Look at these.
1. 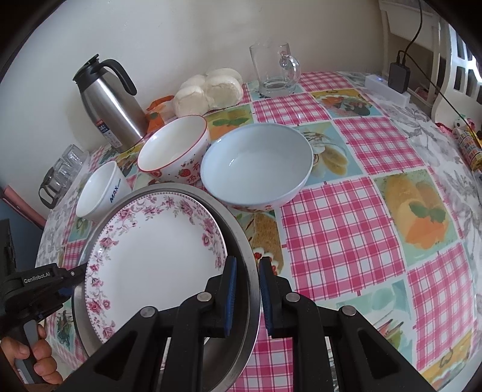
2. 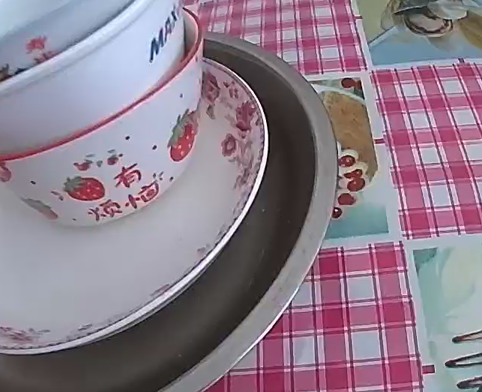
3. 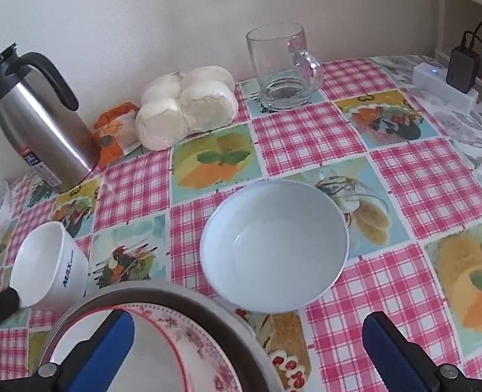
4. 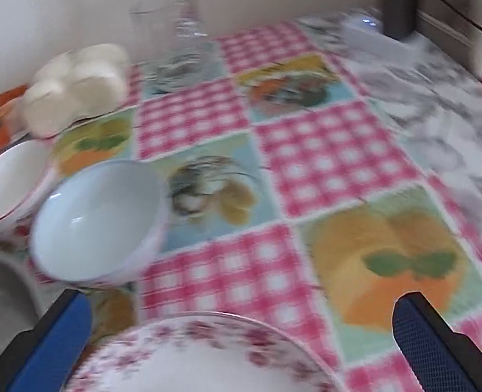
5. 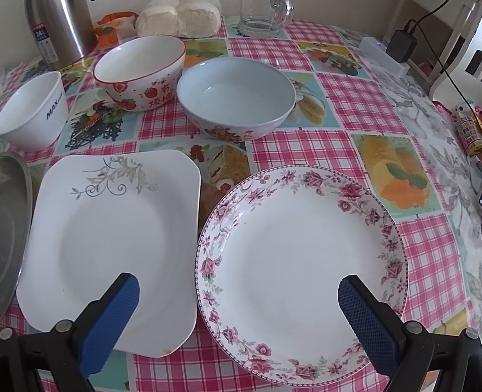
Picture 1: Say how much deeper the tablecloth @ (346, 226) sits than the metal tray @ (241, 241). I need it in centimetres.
Approximately 3.3 centimetres.
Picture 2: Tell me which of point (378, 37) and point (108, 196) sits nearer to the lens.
The closer one is point (108, 196).
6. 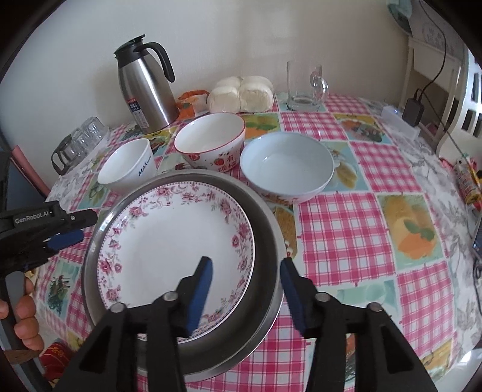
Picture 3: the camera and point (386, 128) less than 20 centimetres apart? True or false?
False
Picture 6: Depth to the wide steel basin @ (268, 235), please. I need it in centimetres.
The depth is 16.7 centimetres.
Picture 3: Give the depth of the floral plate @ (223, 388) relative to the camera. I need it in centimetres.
Roughly 15.9 centimetres from the viewpoint.
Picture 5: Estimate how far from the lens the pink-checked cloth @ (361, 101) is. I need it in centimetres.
About 30.5 centimetres from the camera.
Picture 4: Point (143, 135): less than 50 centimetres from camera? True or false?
True
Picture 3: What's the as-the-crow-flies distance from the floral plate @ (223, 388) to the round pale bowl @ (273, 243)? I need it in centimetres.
About 12.6 centimetres, straight-line.
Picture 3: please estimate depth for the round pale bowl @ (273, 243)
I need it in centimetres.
It's 23.1 centimetres away.
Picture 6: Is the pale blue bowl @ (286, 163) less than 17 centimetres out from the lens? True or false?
False
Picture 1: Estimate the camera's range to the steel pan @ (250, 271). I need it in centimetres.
It's roughly 12.4 centimetres from the lens.
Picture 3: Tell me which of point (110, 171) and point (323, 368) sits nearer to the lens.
Point (323, 368) is the nearer one.
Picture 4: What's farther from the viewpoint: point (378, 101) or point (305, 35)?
My answer is point (305, 35).
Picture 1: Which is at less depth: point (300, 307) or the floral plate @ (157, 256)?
Point (300, 307) is closest.
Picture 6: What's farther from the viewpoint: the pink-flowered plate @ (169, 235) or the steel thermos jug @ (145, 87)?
My answer is the steel thermos jug.
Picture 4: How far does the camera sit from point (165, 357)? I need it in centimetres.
Roughly 21.4 centimetres from the viewpoint.
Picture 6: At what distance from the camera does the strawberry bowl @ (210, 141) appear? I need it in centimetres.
31.6 centimetres, roughly.
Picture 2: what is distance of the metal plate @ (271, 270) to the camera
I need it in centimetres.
Roughly 15.5 centimetres.
